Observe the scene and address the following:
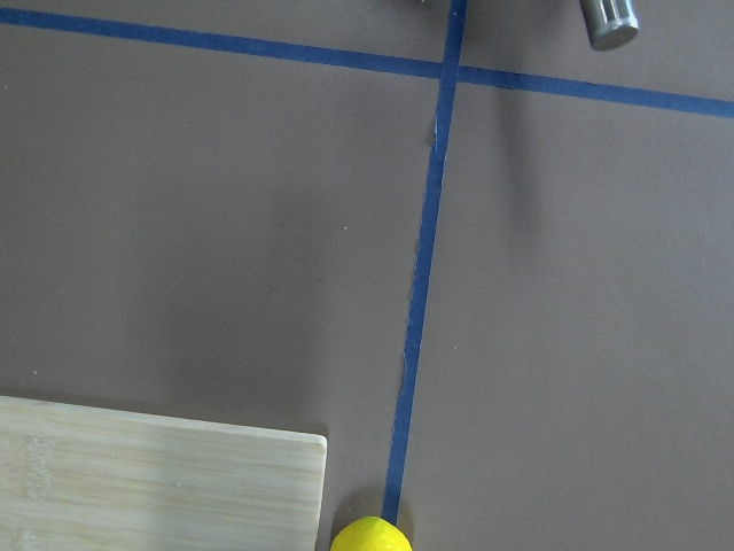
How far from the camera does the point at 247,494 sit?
324mm

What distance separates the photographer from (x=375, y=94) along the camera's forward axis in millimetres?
332

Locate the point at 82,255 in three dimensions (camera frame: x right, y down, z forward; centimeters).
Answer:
(-18.1, -1.2, 33.4)

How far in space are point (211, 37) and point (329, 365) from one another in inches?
8.62

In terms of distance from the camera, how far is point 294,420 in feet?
1.097

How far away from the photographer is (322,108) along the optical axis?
333 mm

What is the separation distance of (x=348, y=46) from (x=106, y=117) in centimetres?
15.9

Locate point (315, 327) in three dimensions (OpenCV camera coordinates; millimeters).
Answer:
(-33, 34, 334)

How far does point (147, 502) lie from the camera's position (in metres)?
0.322

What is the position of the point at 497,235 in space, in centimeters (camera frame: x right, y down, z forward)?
(8.1, -2.4, 33.3)

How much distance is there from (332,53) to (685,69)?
8.74 inches

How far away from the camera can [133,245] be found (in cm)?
33.4

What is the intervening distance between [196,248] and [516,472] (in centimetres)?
24.6

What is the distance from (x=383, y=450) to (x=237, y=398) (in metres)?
0.097

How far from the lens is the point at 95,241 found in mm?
334

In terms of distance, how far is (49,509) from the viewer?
32.1 centimetres

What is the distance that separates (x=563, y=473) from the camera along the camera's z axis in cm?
33.5

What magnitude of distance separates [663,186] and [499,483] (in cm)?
21.4
